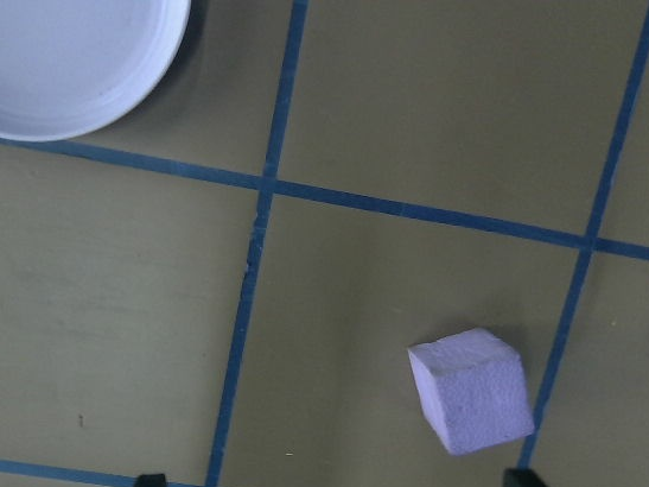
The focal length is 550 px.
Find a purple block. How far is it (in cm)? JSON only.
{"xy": [468, 373], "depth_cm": 34.9}
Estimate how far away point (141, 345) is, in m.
0.398
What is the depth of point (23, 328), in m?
0.391
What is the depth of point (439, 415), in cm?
36.6
